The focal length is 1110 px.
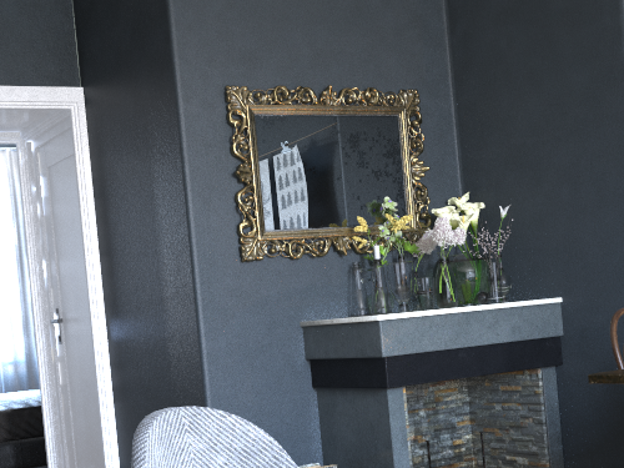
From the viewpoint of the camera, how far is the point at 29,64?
5649mm

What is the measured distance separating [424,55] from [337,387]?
1744 millimetres

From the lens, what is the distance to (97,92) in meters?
5.58

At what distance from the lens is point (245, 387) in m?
4.81

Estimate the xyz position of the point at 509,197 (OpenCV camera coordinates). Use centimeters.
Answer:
(92, -16, 527)

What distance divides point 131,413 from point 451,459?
159 centimetres

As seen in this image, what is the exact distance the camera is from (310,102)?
5.15m

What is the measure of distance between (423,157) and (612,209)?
1.04m

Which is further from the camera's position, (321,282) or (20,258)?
(20,258)

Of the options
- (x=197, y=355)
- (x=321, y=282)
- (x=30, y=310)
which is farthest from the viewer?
(x=30, y=310)

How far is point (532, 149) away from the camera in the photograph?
514 centimetres

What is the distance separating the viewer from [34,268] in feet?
21.2

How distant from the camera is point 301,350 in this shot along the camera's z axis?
498cm

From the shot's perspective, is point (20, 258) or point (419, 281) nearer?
point (419, 281)

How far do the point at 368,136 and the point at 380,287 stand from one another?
747 mm

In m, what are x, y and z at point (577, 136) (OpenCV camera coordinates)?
(1.14, -0.41, 4.90)

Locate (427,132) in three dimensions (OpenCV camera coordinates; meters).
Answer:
(0.56, -0.48, 5.49)

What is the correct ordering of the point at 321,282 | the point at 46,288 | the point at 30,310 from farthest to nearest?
the point at 30,310 → the point at 46,288 → the point at 321,282

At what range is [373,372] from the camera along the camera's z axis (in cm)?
457

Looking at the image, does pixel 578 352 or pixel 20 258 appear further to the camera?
pixel 20 258

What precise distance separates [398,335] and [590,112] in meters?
1.27

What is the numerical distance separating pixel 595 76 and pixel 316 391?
5.91 feet

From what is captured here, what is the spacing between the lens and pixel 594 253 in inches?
190
